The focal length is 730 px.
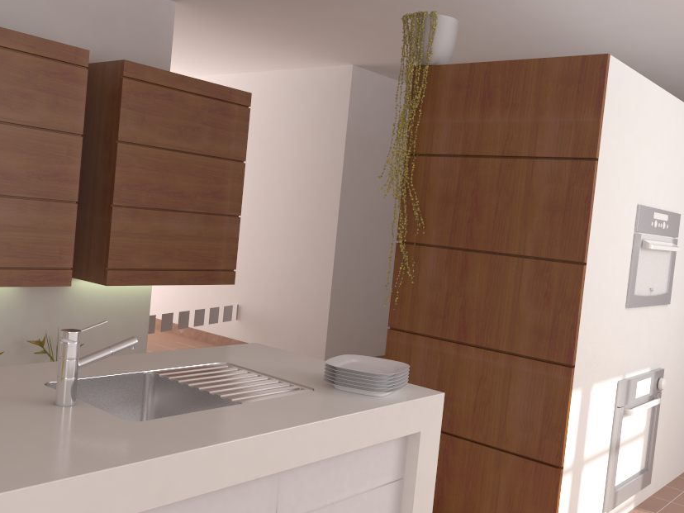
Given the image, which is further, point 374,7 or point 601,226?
point 374,7

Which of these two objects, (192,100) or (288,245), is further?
(288,245)

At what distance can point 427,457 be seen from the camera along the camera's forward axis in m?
2.13

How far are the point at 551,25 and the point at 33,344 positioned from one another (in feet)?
11.2

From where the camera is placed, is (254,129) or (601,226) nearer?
(601,226)

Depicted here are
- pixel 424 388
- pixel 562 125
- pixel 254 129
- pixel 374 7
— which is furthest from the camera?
pixel 254 129

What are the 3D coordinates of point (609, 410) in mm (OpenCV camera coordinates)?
(1165, 670, 3165)

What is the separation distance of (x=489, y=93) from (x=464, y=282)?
0.81 metres

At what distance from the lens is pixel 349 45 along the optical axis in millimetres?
5177

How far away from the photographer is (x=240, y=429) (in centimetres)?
162

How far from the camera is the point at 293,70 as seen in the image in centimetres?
623

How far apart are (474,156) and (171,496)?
2118 millimetres

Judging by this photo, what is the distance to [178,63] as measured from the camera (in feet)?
21.3

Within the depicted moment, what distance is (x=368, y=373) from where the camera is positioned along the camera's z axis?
203 centimetres

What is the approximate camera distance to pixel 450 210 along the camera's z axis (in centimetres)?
318

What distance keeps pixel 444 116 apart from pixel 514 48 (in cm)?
186

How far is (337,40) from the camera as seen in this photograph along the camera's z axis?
199 inches

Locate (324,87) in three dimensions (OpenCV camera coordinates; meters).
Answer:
(-0.14, -1.38, 6.00)

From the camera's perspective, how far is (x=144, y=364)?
7.12ft

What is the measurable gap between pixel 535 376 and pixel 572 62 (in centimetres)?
124

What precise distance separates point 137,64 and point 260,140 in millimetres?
2562

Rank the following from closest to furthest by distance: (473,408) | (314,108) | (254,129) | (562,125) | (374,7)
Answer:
(562,125) < (473,408) < (374,7) < (314,108) < (254,129)

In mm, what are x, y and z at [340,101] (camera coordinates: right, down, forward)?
(-9, -1245, 5877)
